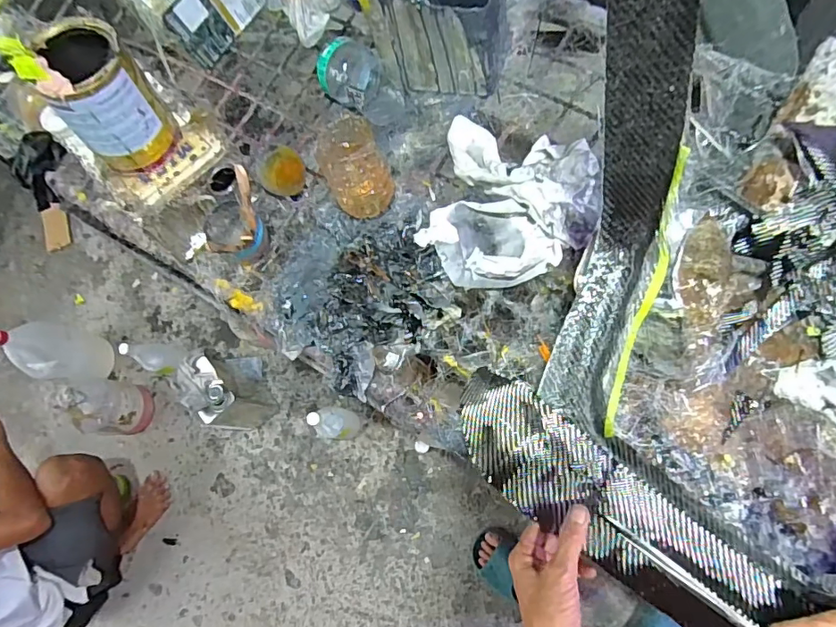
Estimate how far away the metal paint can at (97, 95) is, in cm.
57.5
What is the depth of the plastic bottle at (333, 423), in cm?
127.6
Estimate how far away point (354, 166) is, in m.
0.59
